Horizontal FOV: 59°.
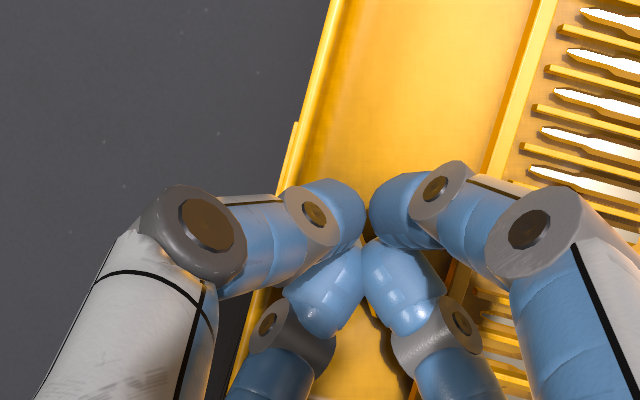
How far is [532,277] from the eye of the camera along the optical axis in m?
0.07

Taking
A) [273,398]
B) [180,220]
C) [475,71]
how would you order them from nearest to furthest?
[180,220]
[273,398]
[475,71]

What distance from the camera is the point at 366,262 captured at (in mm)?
120

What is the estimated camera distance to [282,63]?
135mm

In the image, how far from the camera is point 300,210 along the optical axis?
9.9cm

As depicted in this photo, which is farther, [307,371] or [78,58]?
[78,58]

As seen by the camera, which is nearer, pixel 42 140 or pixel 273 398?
pixel 273 398

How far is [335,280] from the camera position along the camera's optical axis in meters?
0.12

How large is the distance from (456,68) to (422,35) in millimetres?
11

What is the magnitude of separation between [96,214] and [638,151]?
0.422ft

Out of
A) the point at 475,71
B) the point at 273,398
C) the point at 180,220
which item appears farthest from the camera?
the point at 475,71

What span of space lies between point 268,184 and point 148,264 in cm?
7.4

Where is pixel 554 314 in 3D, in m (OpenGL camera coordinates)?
(0.025, -0.012, -0.061)

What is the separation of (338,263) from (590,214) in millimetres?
60

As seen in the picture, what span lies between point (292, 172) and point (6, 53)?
7.9 cm

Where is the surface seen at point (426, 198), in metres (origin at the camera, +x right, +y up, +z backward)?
(0.019, 0.000, -0.100)

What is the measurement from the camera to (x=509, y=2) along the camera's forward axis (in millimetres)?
129

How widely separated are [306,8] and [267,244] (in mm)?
70

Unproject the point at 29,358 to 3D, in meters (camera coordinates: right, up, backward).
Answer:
(-0.076, -0.041, -0.149)

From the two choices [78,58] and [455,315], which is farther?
[78,58]

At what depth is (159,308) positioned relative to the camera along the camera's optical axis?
6.2 centimetres

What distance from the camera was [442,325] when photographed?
11.2 cm

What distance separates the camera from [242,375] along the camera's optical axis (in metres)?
0.11
